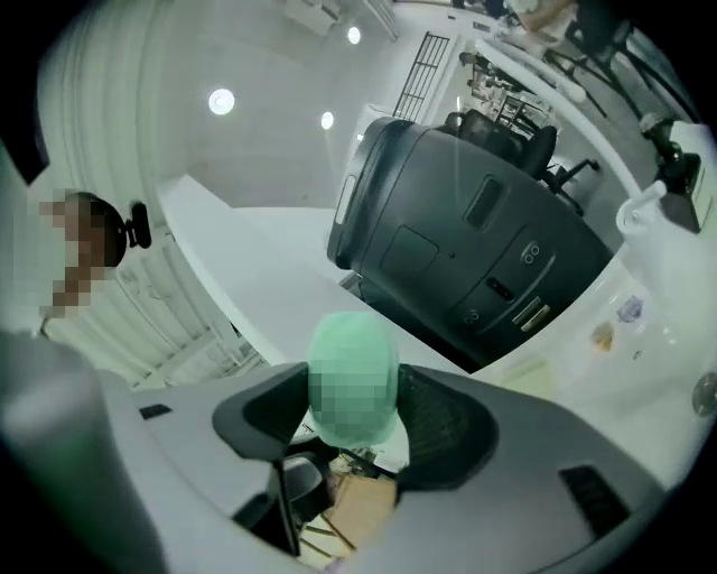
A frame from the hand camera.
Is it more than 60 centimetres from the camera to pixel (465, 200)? no
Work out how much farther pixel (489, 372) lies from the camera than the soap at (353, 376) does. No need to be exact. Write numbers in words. twenty centimetres
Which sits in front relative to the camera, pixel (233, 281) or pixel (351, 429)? pixel (351, 429)
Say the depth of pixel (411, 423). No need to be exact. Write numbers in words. seven centimetres
